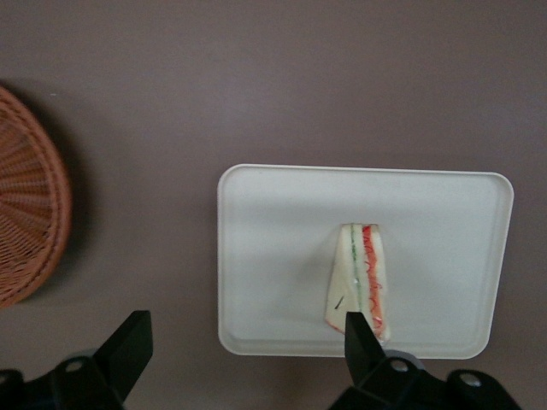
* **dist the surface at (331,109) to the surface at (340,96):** 20 mm
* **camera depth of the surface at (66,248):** 439 mm
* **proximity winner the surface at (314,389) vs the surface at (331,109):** The surface at (331,109)
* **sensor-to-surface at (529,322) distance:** 463 mm
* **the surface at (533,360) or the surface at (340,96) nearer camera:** The surface at (340,96)
